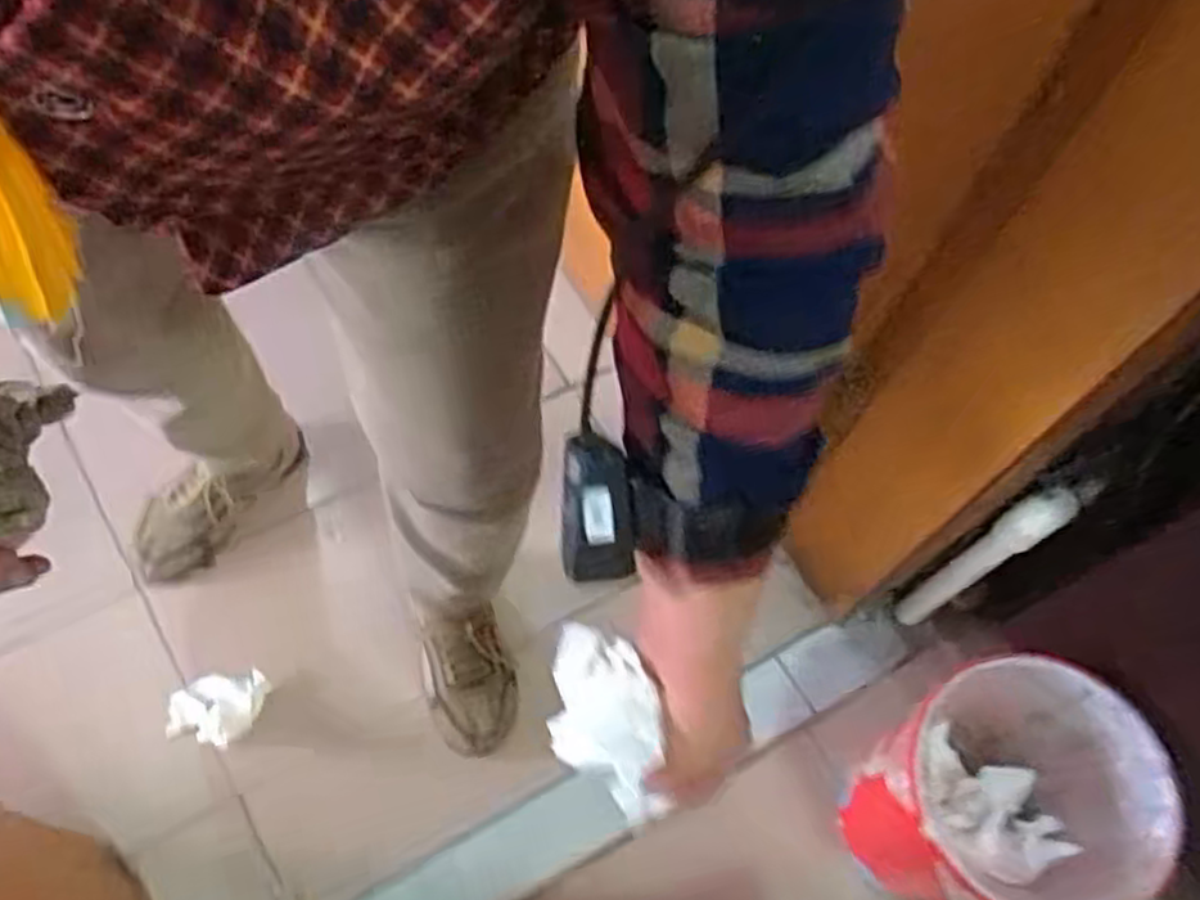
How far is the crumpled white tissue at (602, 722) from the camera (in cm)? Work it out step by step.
Opposite edges: (611, 634), (629, 823)
True size ≈ 10.3 cm
Apparent size = √((629 − 611)² + (823 − 634)²) = 190 px
Focal length ≈ 970 px
Distance from the camera = focal length × true size / apparent size = 970 × 10.3 / 190 = 52.6 cm
